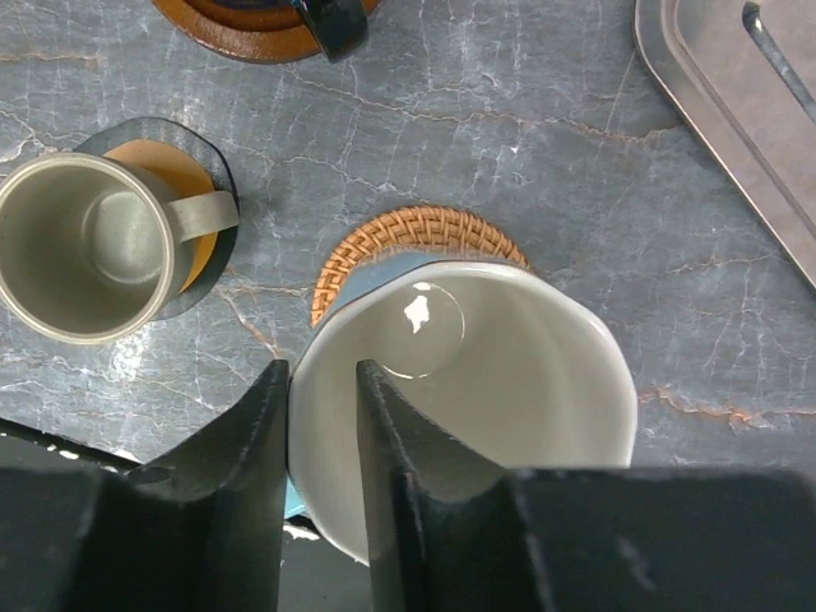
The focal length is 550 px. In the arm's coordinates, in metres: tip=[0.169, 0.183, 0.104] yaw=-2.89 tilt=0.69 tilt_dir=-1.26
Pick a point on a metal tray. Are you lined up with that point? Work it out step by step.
Metal tray: at (763, 69)
Where the gripper would land if it went straight down: (325, 371)
Error right in the picture ≈ 0.167 m
Error up in the picture ≈ 0.095 m
Picture right, in the arm's axes = (cos(yaw), sin(yaw)) = (cos(-2.89), sin(-2.89)) = (-0.969, -0.249)
Picture up, in the arm's axes = (-sin(yaw), cos(yaw)) = (0.249, -0.969)
Move = error right * picture right + error up * picture up = 0.167 * (-0.969, -0.249) + 0.095 * (0.249, -0.969) = (-0.138, -0.134) m
Target = tip + move = (0.169, 0.183) + (-0.138, -0.134) = (0.031, 0.049) m
Distance to move = sqrt((-0.138)^2 + (-0.134)^2) = 0.192 m
Lined up (within 0.02 m)? 0.192 >= 0.02, so no
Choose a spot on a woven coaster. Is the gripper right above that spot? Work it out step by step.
Woven coaster: at (443, 228)
Where the gripper would land if it went straight down: (325, 371)
Error right in the picture ≈ 0.044 m
Error up in the picture ≈ 0.033 m
Picture right, in the arm's axes = (cos(yaw), sin(yaw)) = (cos(-2.89), sin(-2.89)) = (-0.969, -0.249)
Picture up, in the arm's axes = (-sin(yaw), cos(yaw)) = (0.249, -0.969)
Move = error right * picture right + error up * picture up = 0.044 * (-0.969, -0.249) + 0.033 * (0.249, -0.969) = (-0.034, -0.043) m
Target = tip + move = (0.169, 0.183) + (-0.034, -0.043) = (0.135, 0.140) m
Distance to move = sqrt((-0.034)^2 + (-0.043)^2) = 0.055 m
Lined up (within 0.02 m)? 0.055 >= 0.02, so no
